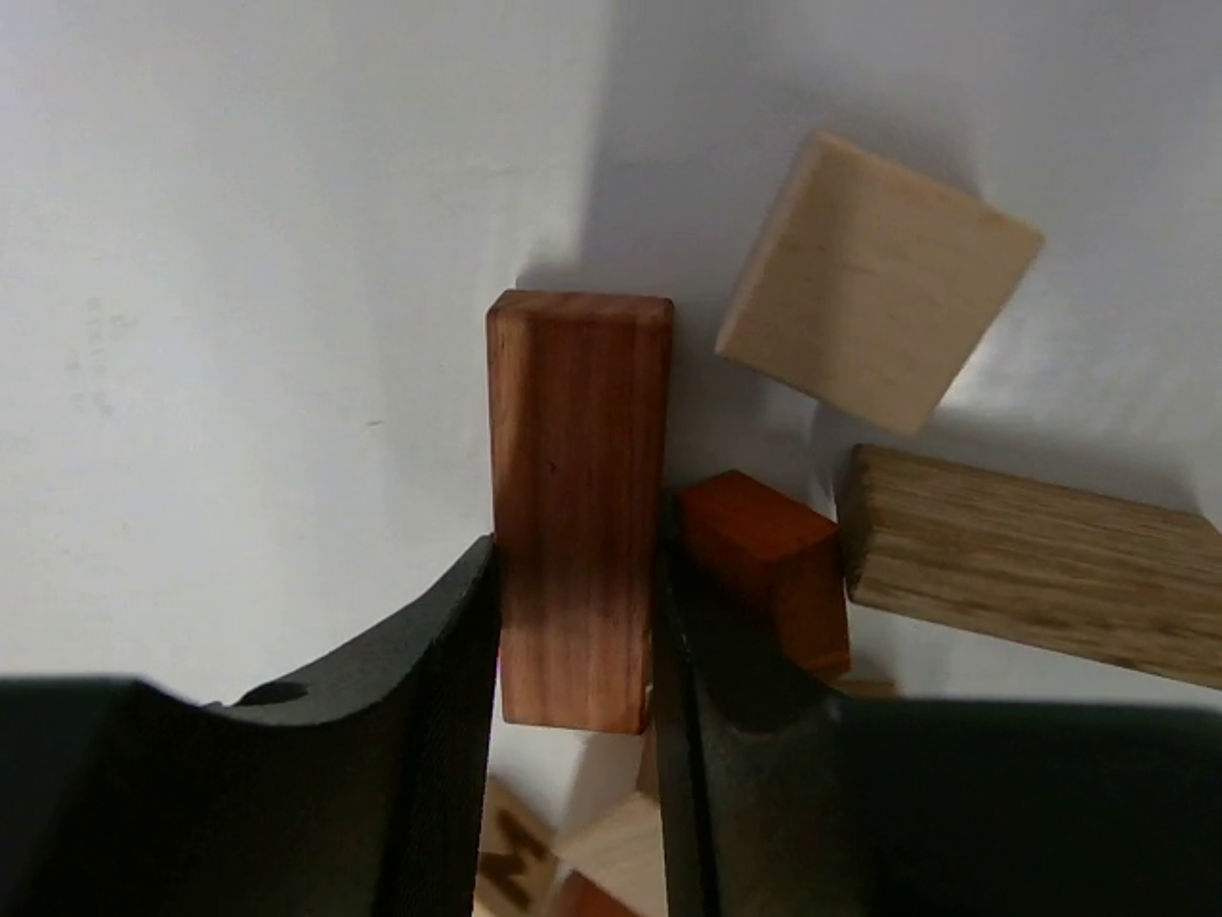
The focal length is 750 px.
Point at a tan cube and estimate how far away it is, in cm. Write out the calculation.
Position in the image: (881, 272)
Edges: (827, 402), (928, 179)
Apparent span = sqrt((928 - 827)**2 + (402 - 179)**2) = 245 px
Real span ~ 3.1 cm
Distance = focal length * real span / apparent span = 750 * 3.1 / 245 = 9.5 cm
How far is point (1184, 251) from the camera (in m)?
0.108
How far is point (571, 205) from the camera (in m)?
0.124
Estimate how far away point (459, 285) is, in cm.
13.4
